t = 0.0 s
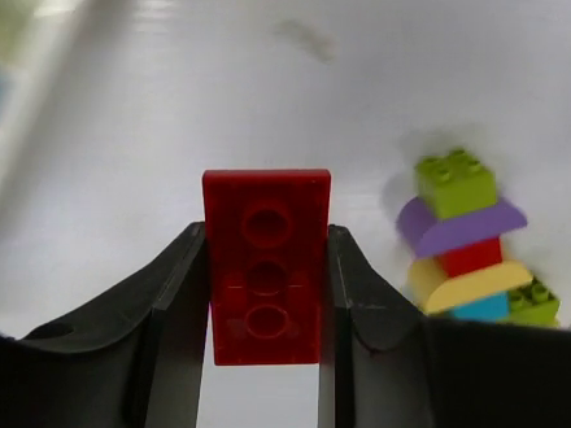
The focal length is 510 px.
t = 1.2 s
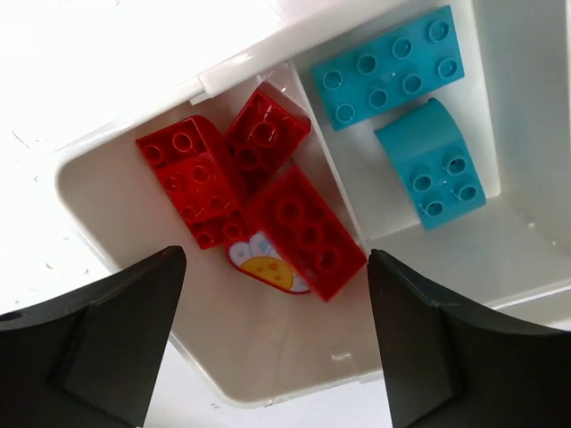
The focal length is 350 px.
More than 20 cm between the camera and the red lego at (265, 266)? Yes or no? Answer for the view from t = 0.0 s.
No.
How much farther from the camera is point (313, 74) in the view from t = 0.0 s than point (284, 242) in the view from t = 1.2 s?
8.4 cm.
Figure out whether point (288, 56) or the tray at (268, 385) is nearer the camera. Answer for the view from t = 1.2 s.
Point (288, 56).
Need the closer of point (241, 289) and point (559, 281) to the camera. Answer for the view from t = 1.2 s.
Point (559, 281).
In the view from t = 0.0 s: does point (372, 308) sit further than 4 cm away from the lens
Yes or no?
Yes.
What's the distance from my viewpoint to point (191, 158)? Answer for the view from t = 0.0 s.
26.4 cm.
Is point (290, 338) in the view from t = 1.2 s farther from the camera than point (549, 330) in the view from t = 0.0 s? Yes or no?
Yes.
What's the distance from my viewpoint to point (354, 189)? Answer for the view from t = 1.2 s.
20.8 cm.
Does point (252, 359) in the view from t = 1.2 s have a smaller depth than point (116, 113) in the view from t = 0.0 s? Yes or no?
Yes.
